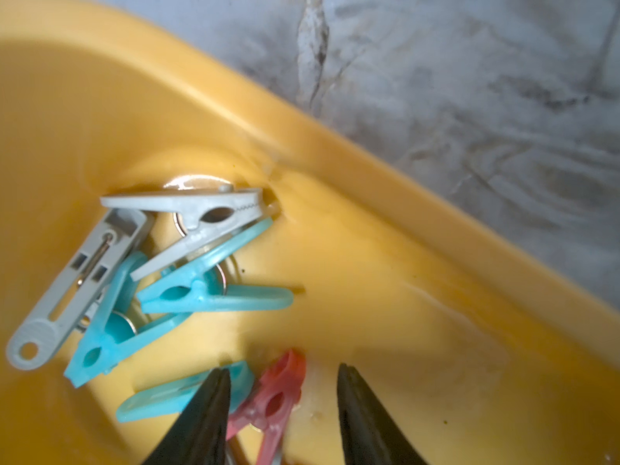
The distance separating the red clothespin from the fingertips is 1.2 centimeters.
